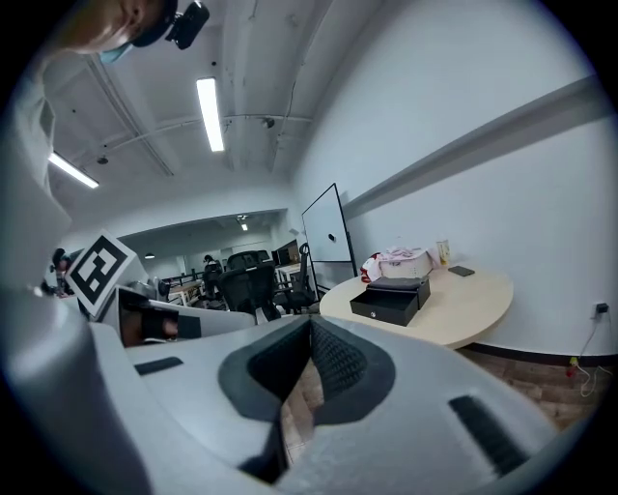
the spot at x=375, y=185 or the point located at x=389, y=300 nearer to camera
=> the point located at x=389, y=300
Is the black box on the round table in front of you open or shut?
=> The black box is open.
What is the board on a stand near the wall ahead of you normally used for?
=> Writing and drawing with markers
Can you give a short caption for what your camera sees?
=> Gripper view of an office with a round table
